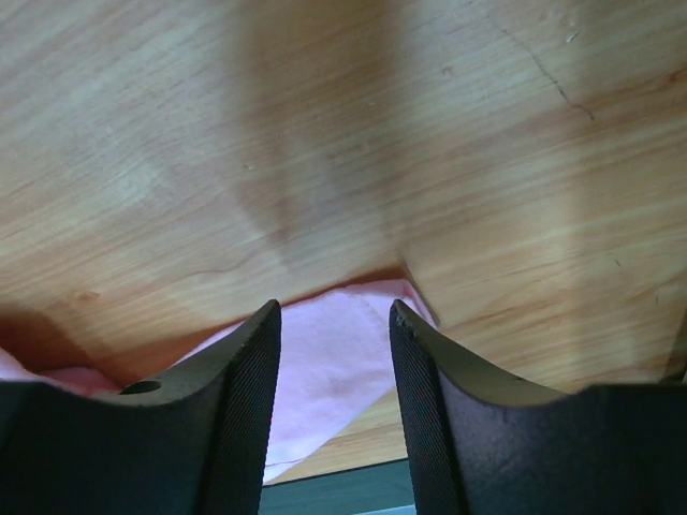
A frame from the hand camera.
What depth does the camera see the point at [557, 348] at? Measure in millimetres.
~213 mm
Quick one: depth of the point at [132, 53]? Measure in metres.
~0.10 m
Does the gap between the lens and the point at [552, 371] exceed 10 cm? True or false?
True
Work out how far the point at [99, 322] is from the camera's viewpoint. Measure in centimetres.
~18 cm
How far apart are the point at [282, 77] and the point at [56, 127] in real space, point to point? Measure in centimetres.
~6 cm
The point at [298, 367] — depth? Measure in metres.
~0.20 m
